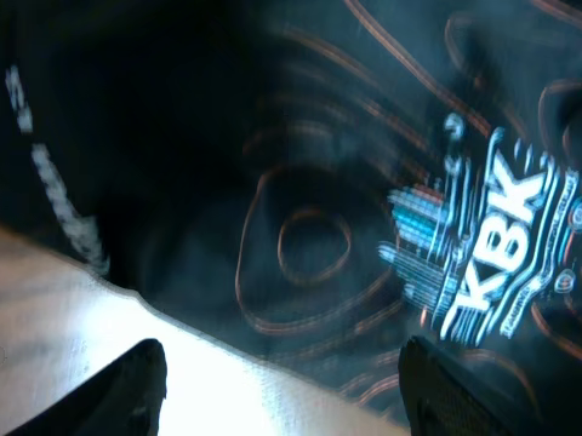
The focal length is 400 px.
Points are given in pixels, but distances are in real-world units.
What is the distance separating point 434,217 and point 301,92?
0.08 meters

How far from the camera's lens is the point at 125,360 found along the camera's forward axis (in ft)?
0.25

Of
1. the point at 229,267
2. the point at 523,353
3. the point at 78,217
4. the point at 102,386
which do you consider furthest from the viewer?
the point at 523,353

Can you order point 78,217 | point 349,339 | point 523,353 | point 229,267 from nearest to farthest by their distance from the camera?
point 78,217 < point 229,267 < point 349,339 < point 523,353

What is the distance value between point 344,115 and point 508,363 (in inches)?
5.86

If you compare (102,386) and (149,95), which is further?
(149,95)

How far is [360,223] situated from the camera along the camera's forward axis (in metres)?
0.16

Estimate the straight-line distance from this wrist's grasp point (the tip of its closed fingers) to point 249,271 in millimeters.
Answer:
53

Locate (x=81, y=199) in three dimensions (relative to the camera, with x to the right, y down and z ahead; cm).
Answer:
(-6.4, -0.6, 11.9)

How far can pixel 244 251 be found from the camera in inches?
5.60

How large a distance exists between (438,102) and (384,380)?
122 millimetres

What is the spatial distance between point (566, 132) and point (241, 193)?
0.526 feet

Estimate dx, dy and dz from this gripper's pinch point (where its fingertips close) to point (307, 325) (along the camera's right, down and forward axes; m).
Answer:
(0.009, 0.009, 0.062)

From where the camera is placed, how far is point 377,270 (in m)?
0.16

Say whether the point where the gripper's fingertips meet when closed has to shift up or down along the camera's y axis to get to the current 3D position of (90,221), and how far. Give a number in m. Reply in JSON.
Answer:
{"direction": "up", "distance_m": 0.033}

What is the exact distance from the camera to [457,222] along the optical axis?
171 mm

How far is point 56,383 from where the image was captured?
130 mm

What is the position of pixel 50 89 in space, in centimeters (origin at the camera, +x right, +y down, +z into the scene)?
(-6.8, -3.6, 10.9)

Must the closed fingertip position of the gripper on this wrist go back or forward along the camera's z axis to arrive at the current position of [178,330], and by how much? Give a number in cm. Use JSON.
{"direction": "forward", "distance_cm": 4.8}

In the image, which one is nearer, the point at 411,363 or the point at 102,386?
the point at 102,386

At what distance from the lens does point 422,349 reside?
0.276 feet

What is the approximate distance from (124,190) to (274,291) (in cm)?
6.4

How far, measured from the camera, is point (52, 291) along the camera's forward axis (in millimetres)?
124

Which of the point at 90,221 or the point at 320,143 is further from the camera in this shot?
the point at 320,143

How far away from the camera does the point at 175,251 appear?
0.437 ft

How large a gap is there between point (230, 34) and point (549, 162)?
15.8cm

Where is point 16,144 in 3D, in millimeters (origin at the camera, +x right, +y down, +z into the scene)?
(-77, -21, 109)
